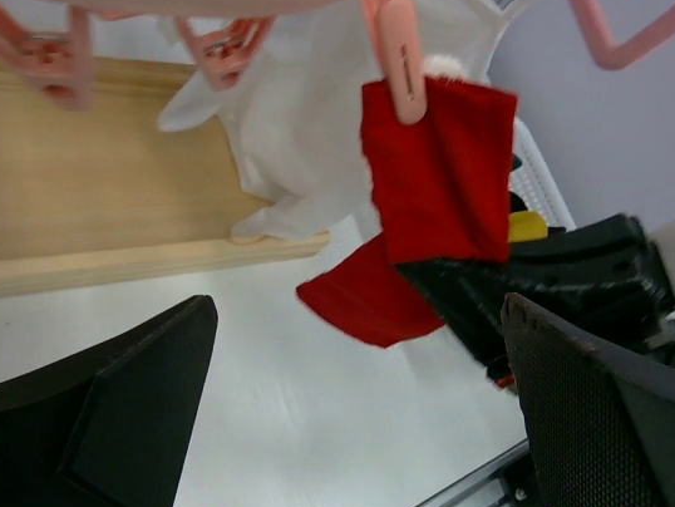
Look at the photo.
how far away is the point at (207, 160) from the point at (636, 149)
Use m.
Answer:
It comes to 0.681m.
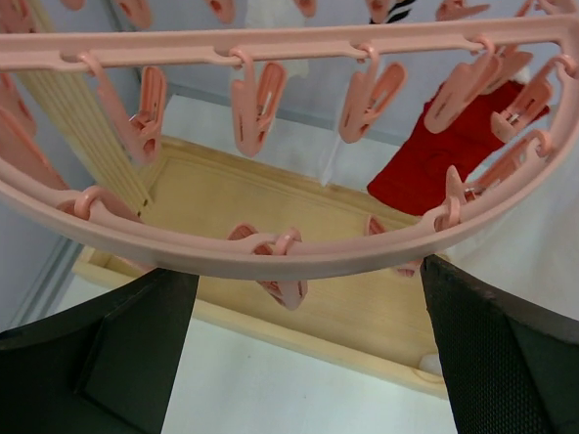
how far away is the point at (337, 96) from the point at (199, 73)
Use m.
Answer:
It comes to 0.255m.
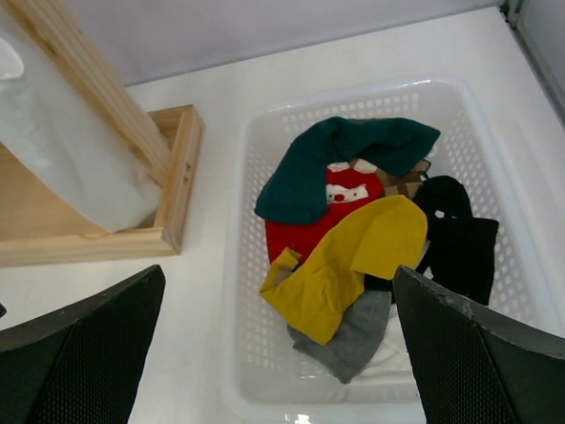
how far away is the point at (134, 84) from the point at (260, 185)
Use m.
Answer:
It comes to 0.475m.
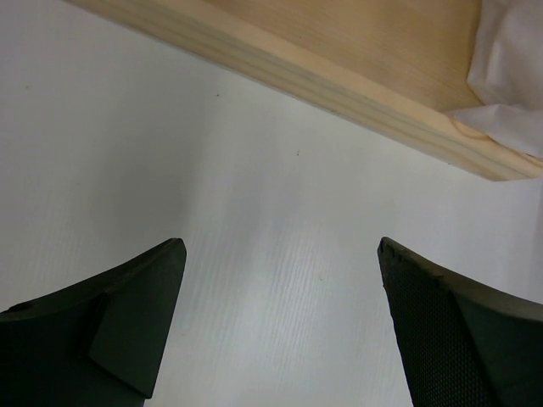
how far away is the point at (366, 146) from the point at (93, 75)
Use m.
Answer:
It comes to 0.243m.
